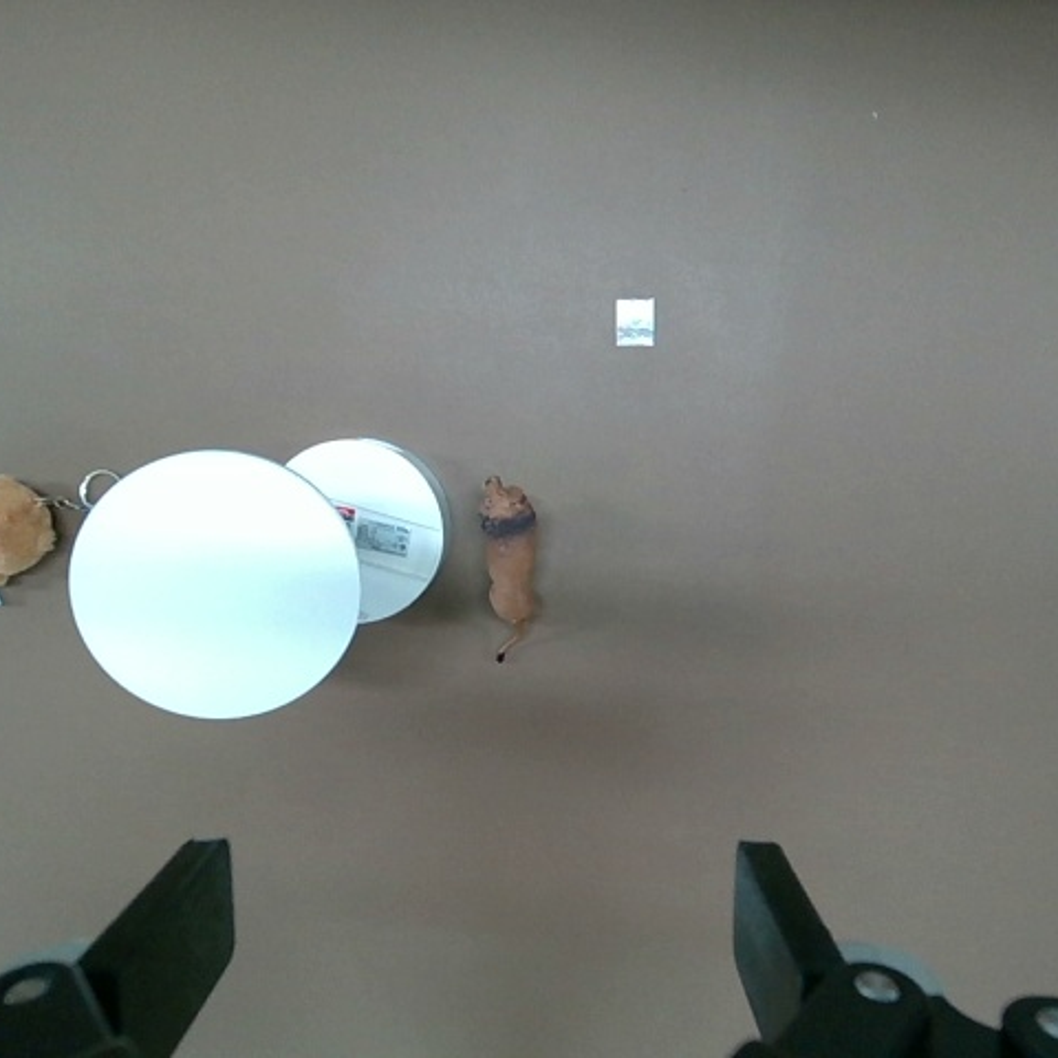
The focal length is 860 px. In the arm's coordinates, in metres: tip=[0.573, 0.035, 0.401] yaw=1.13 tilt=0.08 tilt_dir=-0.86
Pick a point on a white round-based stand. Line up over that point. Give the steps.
White round-based stand: pixel (389, 497)
Spot straight below the gripper: (544, 534)
Offset right in the picture ≈ -0.097 m
Offset up in the picture ≈ 0.030 m
Picture right, in the arm's axes = (cos(yaw), sin(yaw)) = (cos(1.13), sin(1.13)) = (0.427, 0.904)
Picture up, in the arm's axes = (-sin(yaw), cos(yaw)) = (-0.904, 0.427)
Move = offset right × picture right + offset up × picture up = -0.097 × (0.427, 0.904) + 0.030 × (-0.904, 0.427) = (-0.069, -0.075) m
Target = tip + move = (0.573, 0.035) + (-0.069, -0.075) = (0.504, -0.040) m
Length of the move = √((-0.069)² + (-0.075)²) = 0.102 m
Lined up before the move (within 0.02 m)? 0.102 ≥ 0.02, so no
